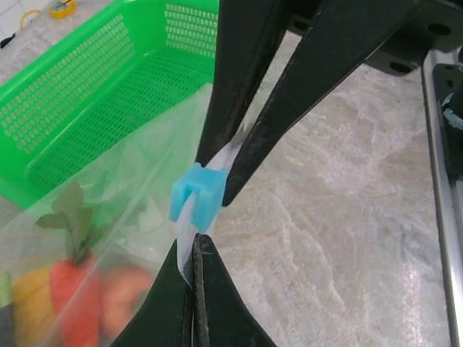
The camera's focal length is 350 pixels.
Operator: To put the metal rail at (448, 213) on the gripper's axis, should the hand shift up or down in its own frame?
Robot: down
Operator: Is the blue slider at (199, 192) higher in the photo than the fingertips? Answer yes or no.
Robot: yes
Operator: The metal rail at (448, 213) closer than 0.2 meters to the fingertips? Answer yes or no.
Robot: no
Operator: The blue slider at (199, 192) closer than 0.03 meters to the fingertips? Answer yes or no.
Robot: yes
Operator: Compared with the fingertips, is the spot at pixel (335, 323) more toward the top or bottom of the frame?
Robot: bottom
